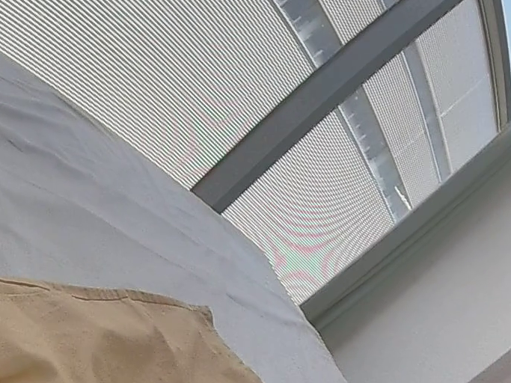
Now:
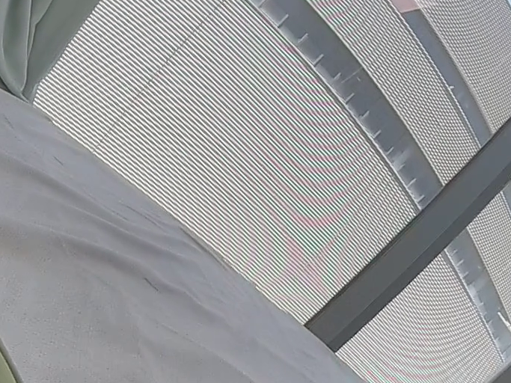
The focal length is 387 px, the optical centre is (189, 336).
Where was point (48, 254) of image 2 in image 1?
out of view
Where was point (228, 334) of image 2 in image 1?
[95, 189]
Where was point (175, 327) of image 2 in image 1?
[38, 181]
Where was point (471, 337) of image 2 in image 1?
[355, 203]
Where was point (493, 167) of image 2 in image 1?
[388, 34]
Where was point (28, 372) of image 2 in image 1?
out of view
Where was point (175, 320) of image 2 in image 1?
[38, 176]
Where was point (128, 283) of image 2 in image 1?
out of view
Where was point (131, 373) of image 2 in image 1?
out of view
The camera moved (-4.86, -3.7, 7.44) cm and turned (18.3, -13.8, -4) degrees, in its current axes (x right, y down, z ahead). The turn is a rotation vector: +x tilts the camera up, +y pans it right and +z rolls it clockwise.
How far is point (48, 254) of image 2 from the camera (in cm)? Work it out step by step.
Same point in image 1: out of view, so can't triangulate
Depth by eye ≈ 35.0 cm
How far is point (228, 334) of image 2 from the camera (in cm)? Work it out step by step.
Same point in image 1: (95, 189)
Lens distortion: too large to triangulate
Depth by eye ≈ 59.5 cm
